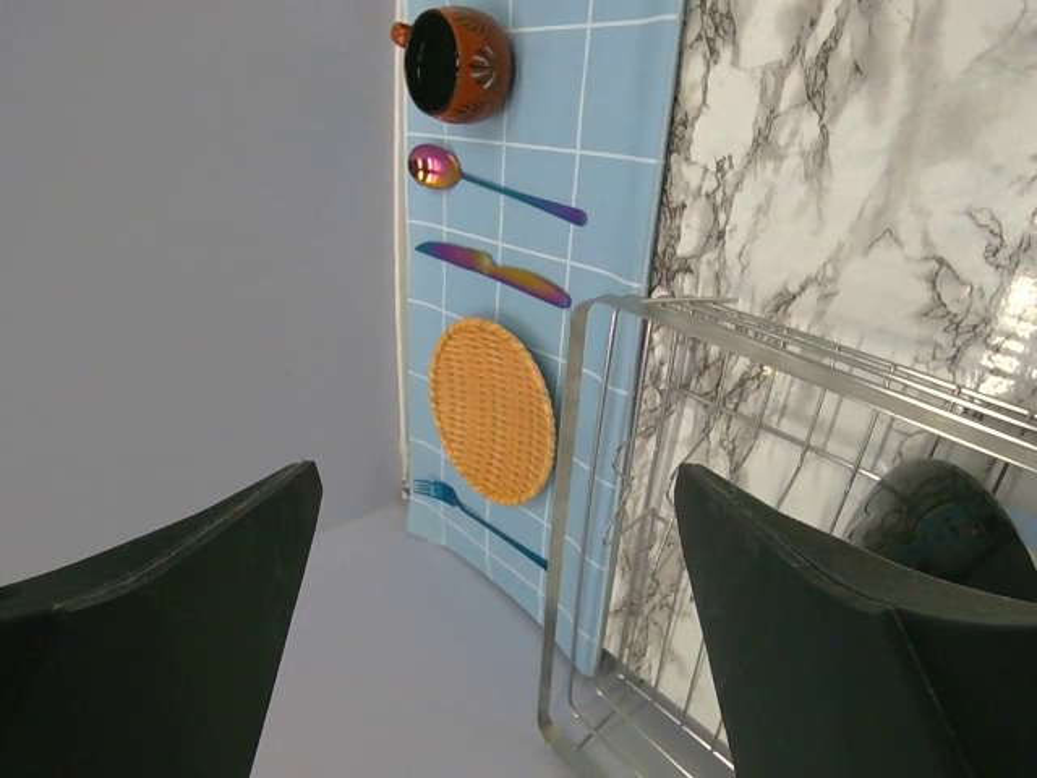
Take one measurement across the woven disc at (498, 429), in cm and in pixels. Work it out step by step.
Real span ≈ 17.6 cm
Endpoints: (462, 320), (523, 501)
Span in pixels = √((523 - 462)² + (501 - 320)²) = 191 px
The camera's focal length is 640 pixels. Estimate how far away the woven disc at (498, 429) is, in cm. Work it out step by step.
Distance = focal length × real span / span in pixels = 640 × 17.6 / 191 = 59.0 cm
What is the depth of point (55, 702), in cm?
6.6
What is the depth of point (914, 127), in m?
0.310
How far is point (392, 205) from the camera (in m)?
0.675
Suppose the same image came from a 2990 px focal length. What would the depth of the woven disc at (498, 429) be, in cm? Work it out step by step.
Distance = focal length × real span / span in pixels = 2990 × 17.6 / 191 = 275.5 cm
